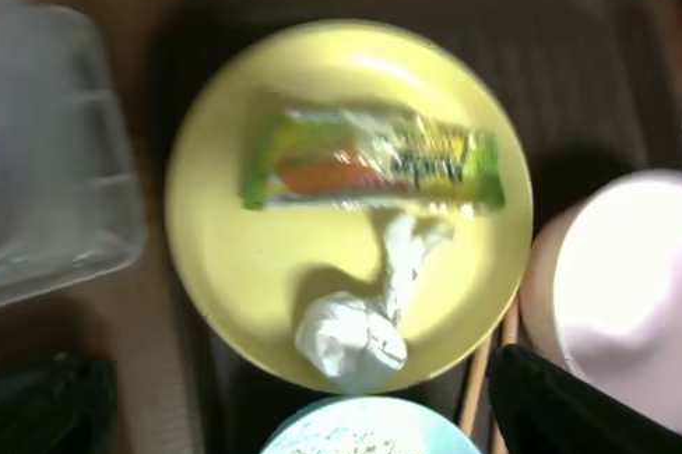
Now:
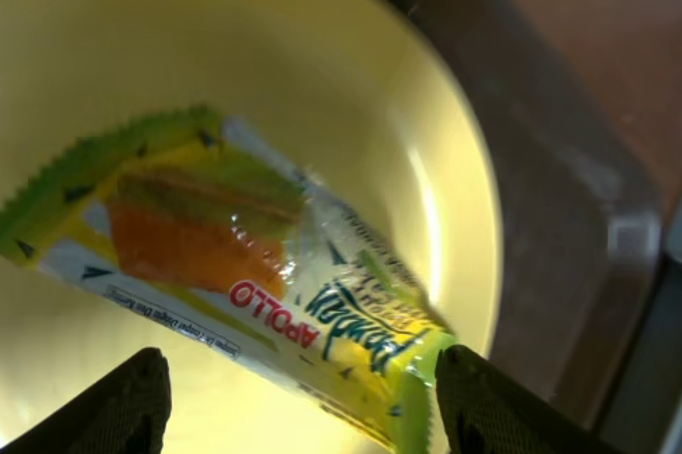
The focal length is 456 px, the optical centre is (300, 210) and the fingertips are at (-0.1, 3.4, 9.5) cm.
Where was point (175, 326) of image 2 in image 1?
[339, 206]
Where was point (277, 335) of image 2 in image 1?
[387, 192]
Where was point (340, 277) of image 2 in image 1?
[394, 146]
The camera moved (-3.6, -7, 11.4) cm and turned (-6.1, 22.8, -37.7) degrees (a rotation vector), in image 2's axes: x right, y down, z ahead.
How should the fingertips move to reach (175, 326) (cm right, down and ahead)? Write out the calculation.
Match in image 1: (339, 206)
Lens distortion: small
Corrected for the turn = (339, 206) rotated by (6.1, -22.8, 37.7) degrees = (176, 125)
Parallax in y = 125 - 326 = -201 px
Pixels from centre = 125 - 210 = -85 px
Depth = (focal length × move down - pixels from centre × move ahead) / parallax = (456 × (-7) - (-85) × 11.4) / (-201) = (-3192 - (-969)) / (-201) = -2223 / (-201) = 11.1 cm
Right of the camera = (x - centre x) × depth / focal length = (175 - 300) × 11.1 / 456 = -3.0 cm
Down from the camera = (y - centre y) × depth / focal length = (326 - 210) × 11.1 / 456 = 2.8 cm
Offset = (right, down, depth) - fingertips = (-3.0, 2.8, 11.1) - (-0.1, 3.4, 9.5) = (-2.9, -0.6, 1.6) cm
Between the fingers? no
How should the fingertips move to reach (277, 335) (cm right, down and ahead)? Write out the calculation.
Match in image 1: (387, 192)
Lens distortion: small
Corrected for the turn = (387, 192) rotated by (6.1, -22.8, 37.7) degrees = (225, 145)
Parallax in y = 145 - 335 = -190 px
Pixels from centre = 145 - 210 = -65 px
Depth = (focal length × move down - pixels from centre × move ahead) / parallax = (456 × (-7) - (-65) × 11.4) / (-190) = (-3192 - (-741)) / (-190) = -2451 / (-190) = 12.9 cm
Right of the camera = (x - centre x) × depth / focal length = (277 - 300) × 12.9 / 456 = -0.7 cm
Down from the camera = (y - centre y) × depth / focal length = (335 - 210) × 12.9 / 456 = 3.5 cm
Offset = (right, down, depth) - fingertips = (-0.7, 3.5, 12.9) - (-0.1, 3.4, 9.5) = (-0.6, 0.1, 3.4) cm
Between the fingers? no
